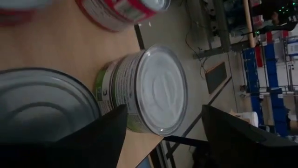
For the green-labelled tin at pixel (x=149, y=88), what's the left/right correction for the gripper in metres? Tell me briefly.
Roughly 0.011 metres left for the green-labelled tin at pixel (x=149, y=88).
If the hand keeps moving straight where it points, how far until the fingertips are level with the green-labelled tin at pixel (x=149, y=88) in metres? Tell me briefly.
0.016 metres in the pointing direction.
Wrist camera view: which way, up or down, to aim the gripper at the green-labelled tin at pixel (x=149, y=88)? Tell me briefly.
Shift up, then it points at the green-labelled tin at pixel (x=149, y=88).
